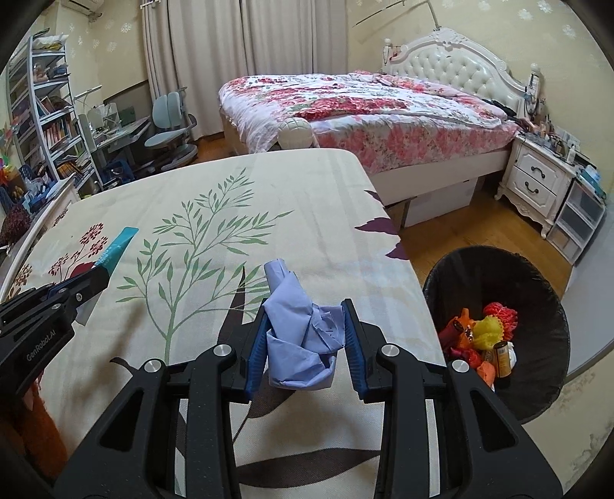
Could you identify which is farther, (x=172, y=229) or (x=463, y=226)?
(x=463, y=226)

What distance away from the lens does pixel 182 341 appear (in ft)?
0.50

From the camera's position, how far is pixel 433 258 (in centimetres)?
102.3

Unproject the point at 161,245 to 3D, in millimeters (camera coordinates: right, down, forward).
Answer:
(-165, -2, 231)

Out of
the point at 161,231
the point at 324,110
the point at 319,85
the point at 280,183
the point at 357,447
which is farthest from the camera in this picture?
the point at 319,85

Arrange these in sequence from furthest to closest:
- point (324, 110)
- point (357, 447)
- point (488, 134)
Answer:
point (488, 134) → point (324, 110) → point (357, 447)

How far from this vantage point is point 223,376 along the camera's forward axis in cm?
6.5

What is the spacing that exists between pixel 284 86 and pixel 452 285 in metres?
1.44

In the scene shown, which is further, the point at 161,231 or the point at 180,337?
the point at 161,231

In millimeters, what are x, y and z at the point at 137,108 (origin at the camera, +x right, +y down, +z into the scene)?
(-1974, -1608, 1853)

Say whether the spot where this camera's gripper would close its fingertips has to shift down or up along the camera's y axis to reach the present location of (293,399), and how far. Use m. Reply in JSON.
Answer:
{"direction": "down", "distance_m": 0.058}

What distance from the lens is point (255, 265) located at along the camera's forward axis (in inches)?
8.11

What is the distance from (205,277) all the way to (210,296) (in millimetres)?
23

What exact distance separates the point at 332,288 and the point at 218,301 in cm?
9.4

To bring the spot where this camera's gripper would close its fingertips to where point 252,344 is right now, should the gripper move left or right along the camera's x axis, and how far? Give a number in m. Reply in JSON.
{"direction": "left", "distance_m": 0.021}

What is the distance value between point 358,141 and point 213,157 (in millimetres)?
1877

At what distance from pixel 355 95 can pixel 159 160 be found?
2.17 m

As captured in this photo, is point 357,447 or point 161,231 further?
point 161,231

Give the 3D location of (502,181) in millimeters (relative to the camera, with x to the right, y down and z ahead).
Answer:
(1438, -487, 1261)

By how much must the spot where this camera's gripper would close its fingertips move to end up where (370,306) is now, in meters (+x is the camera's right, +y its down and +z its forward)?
(0.047, 0.009, 0.045)

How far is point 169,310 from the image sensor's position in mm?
172

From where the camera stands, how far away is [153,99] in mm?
1816

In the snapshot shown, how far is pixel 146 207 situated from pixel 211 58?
268.9 centimetres

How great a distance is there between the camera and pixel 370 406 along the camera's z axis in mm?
121

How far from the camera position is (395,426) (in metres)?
0.04

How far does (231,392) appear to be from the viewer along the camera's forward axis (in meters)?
0.06

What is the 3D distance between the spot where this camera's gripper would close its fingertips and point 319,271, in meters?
0.07
